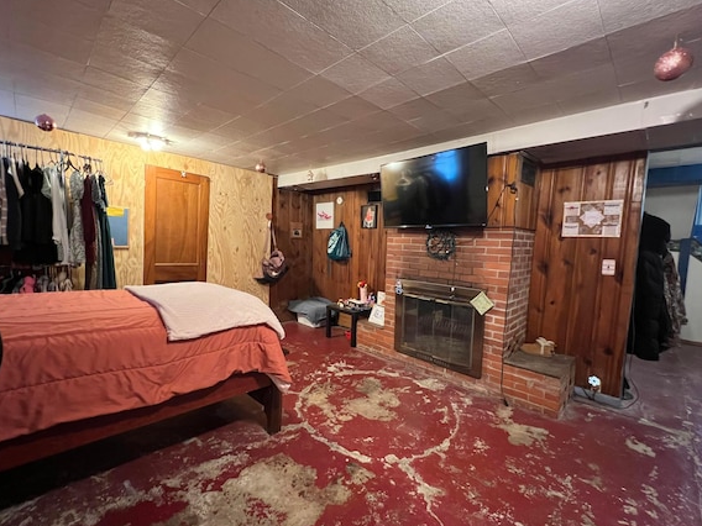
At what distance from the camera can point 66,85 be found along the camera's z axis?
2.22m

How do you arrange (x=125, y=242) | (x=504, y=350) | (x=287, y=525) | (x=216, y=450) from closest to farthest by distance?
(x=287, y=525) → (x=216, y=450) → (x=504, y=350) → (x=125, y=242)

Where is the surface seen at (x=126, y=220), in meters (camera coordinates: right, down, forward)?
(-2.63, -0.50, 3.60)

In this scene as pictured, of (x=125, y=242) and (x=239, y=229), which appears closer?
(x=125, y=242)

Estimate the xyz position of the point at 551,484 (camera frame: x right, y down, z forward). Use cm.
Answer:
(113, 125, 174)

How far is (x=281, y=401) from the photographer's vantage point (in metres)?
2.09

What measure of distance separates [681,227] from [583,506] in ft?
17.3

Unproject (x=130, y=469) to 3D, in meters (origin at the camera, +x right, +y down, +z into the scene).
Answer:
(-1.24, 1.16, 1.71)

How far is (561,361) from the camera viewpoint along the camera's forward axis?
2.79m

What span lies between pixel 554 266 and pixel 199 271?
167 inches

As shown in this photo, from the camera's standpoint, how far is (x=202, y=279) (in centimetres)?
424

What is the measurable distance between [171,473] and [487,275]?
9.21 ft

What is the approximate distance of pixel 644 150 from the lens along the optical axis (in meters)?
2.57

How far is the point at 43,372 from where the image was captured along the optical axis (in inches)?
51.3

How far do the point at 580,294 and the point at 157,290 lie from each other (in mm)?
3619

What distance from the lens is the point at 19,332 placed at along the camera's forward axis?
1315 millimetres

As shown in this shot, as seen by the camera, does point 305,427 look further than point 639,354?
No

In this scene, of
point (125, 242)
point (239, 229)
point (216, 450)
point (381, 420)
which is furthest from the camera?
point (239, 229)

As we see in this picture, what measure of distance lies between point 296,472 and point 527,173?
3.02 metres

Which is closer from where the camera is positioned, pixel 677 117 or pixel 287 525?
pixel 287 525

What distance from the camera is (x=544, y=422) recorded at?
238 centimetres

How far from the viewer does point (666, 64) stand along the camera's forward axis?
1.44m

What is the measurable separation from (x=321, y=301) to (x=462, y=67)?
154 inches
